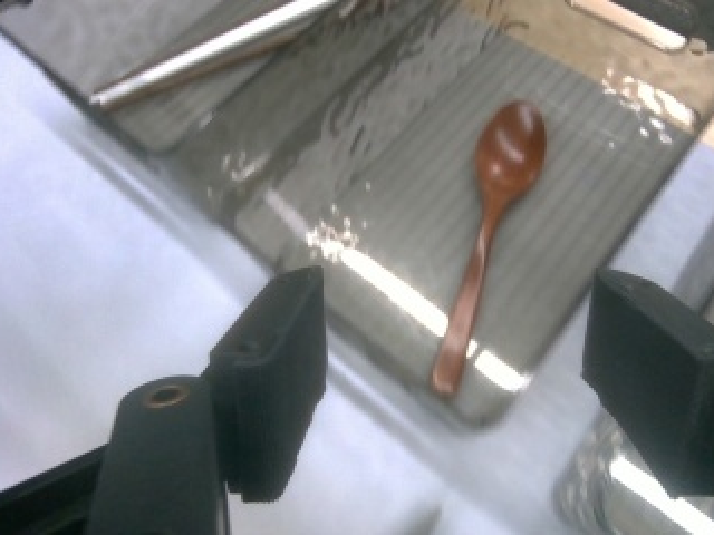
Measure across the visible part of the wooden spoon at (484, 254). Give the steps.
Actual size: about 17.6 cm
Endpoints: (449, 395), (522, 103)
Size in the image = sqrt((522 - 449)^2 + (395 - 103)^2) = 301 px
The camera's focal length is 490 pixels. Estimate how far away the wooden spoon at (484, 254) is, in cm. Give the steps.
Depth = focal length * actual size / size in the image = 490 * 17.6 / 301 = 28.7 cm
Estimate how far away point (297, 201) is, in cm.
29.9
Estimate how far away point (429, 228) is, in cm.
28.8
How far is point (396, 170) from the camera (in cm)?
30.5
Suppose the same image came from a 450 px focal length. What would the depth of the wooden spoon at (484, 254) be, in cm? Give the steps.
Depth = focal length * actual size / size in the image = 450 * 17.6 / 301 = 26.3 cm
